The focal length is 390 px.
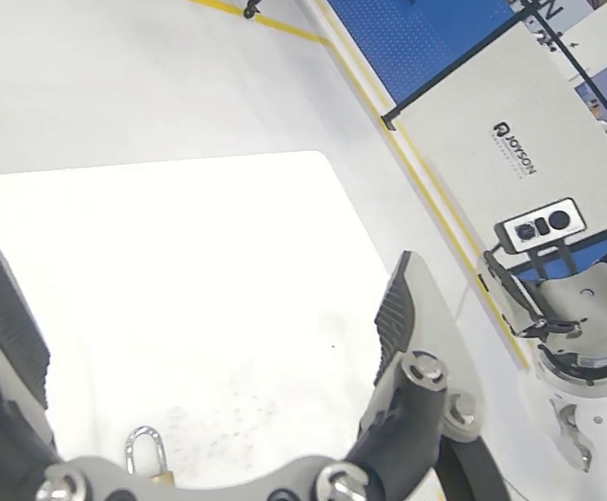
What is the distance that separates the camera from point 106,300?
0.36m

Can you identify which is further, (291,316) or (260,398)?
(291,316)

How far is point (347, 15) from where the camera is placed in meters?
3.37

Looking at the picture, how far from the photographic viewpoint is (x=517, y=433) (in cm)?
275.6

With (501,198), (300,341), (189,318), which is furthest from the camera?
(501,198)

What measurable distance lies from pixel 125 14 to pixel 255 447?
189.8 cm

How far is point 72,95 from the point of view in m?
1.22

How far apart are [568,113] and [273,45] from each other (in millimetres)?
1916

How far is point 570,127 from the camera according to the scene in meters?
2.77

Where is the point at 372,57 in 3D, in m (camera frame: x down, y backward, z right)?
(-1.589, -3.358, 0.566)

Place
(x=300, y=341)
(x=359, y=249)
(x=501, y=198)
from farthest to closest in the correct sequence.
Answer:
(x=501, y=198), (x=359, y=249), (x=300, y=341)

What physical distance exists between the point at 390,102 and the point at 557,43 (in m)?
1.12

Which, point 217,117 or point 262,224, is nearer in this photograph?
point 262,224

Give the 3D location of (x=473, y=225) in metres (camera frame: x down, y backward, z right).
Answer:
(-0.196, -3.298, 1.273)

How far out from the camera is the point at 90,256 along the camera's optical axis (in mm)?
360

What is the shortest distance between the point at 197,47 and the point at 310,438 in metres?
1.97

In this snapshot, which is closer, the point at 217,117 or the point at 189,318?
the point at 189,318

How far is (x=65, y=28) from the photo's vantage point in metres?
1.32

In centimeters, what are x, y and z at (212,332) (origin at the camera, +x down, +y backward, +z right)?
(9.4, -44.0, -10.2)

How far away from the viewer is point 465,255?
11.134ft

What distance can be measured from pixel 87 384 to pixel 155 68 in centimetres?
164.4

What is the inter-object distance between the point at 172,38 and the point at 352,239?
1604mm

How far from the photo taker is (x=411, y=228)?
288.9cm
